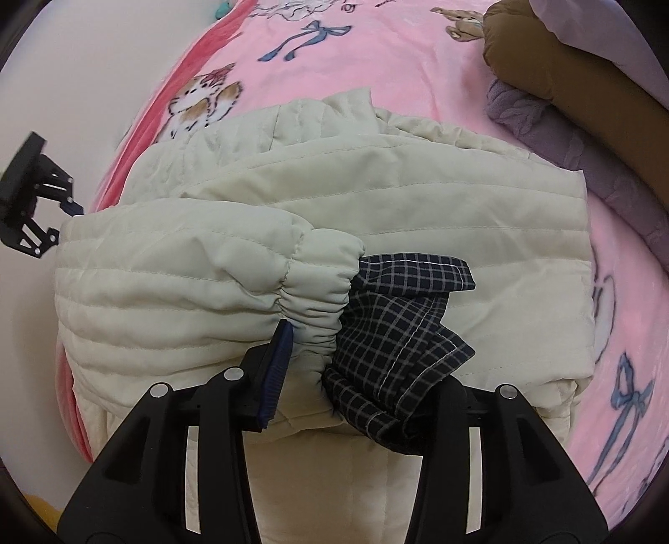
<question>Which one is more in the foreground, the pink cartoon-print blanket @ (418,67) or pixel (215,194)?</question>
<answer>Should be pixel (215,194).</answer>
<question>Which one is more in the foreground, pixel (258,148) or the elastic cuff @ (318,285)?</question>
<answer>Should be the elastic cuff @ (318,285).</answer>
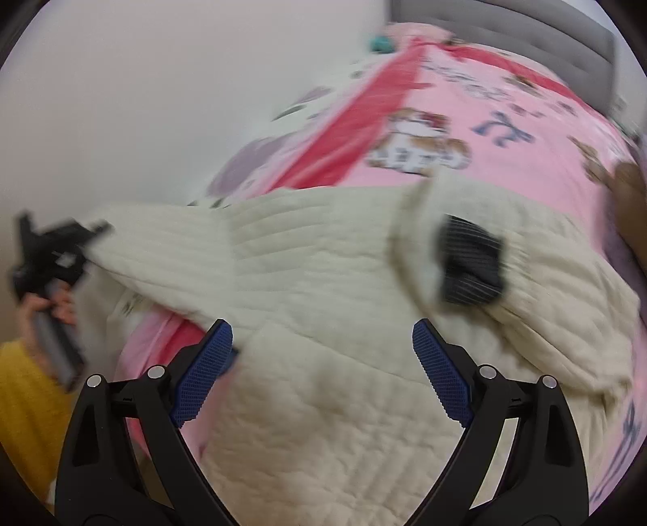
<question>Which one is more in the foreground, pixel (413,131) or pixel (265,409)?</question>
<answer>Should be pixel (265,409).</answer>
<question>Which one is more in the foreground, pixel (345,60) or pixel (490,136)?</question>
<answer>Should be pixel (490,136).</answer>
